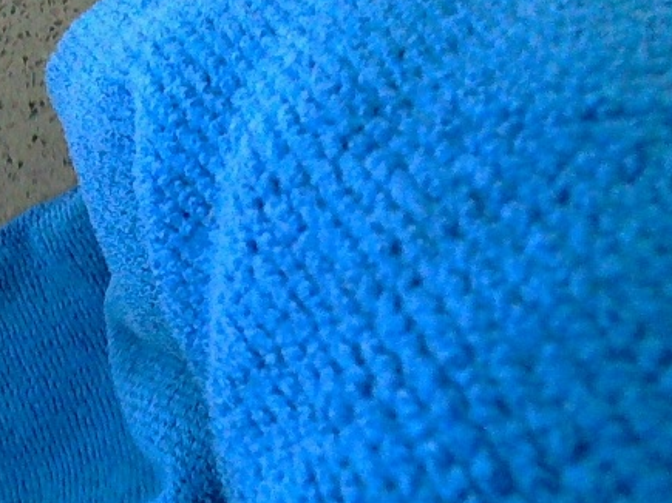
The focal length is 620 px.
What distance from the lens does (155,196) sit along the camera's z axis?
0.225 feet

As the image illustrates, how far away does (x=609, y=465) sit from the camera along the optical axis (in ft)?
0.17

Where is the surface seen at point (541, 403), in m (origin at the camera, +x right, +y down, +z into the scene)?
(0.018, 0.013, 0.055)

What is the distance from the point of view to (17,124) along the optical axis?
0.17 metres

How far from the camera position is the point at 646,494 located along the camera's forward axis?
0.05 m

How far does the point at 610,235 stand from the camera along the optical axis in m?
0.06

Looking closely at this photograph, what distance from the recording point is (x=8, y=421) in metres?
0.13

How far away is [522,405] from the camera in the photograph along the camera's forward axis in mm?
56

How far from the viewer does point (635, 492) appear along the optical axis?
0.05 meters

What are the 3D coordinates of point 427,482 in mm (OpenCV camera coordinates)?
(8, 21, 55)

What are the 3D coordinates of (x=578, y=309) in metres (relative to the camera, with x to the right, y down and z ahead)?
(0.021, 0.005, 0.055)

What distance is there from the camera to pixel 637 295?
0.05 metres
